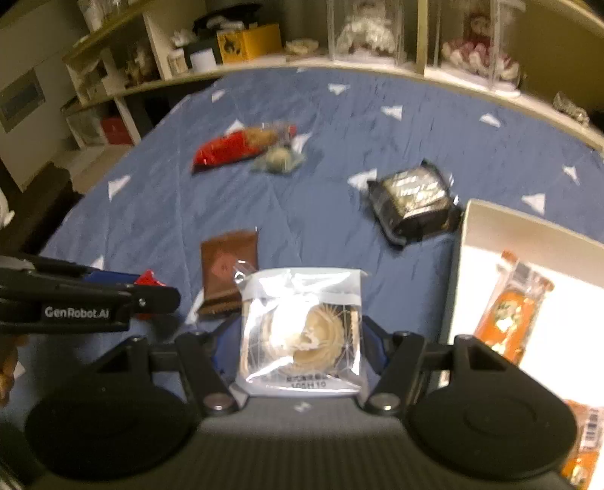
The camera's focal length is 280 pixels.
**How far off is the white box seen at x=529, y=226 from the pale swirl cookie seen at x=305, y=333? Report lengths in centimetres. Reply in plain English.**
roughly 21.9 centimeters

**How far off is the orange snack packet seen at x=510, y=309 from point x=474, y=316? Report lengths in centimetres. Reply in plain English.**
roughly 3.5 centimeters

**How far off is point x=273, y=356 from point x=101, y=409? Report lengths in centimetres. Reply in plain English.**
roughly 8.8 centimeters

